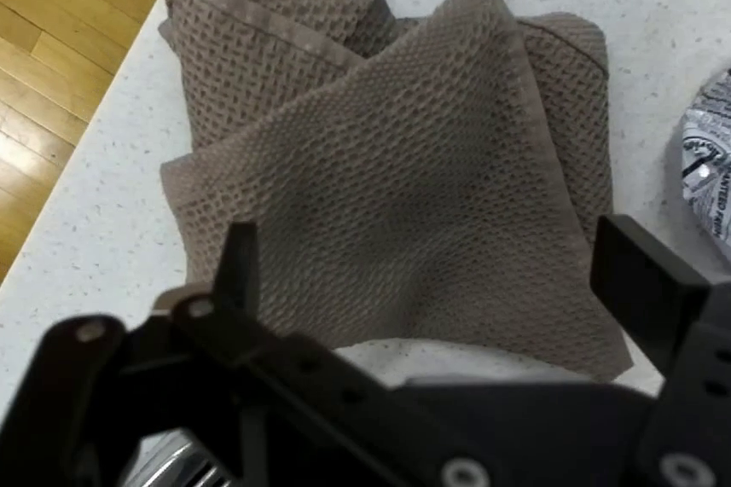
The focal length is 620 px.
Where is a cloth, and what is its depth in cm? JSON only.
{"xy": [400, 136], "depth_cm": 23.7}
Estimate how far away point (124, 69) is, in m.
0.29
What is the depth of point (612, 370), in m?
0.31
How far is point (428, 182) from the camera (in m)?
0.25
